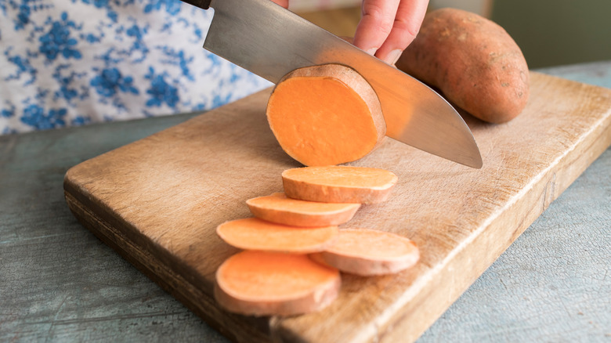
spatial distance the sweet potato slice at (x=274, y=283) to the sweet potato at (x=470, y=63) ... 28cm
farthest of the sweet potato at (x=470, y=63) and the sweet potato slice at (x=274, y=283) ... the sweet potato
pixel (x=341, y=149) distance to camera ... 50cm
camera range to pixel (x=573, y=283) ... 43cm
pixel (x=605, y=74) z-depth ... 74cm
pixel (x=215, y=207) z-depth ... 47cm
